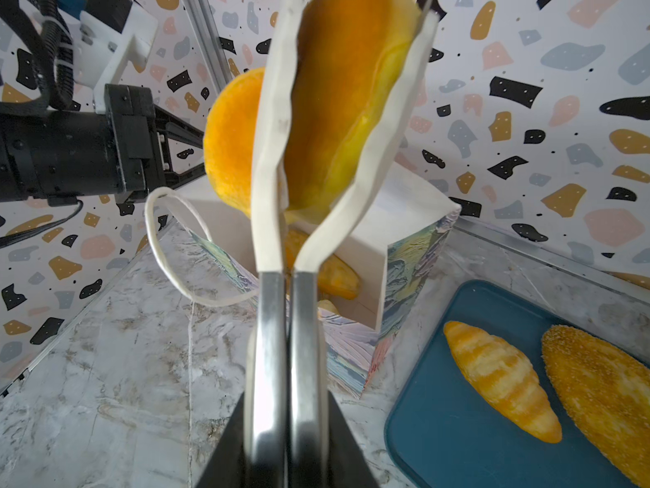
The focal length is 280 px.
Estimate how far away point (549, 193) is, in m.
0.392
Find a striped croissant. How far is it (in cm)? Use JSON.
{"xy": [495, 366], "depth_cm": 31.8}
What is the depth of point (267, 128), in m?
0.080
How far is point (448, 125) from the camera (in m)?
0.412
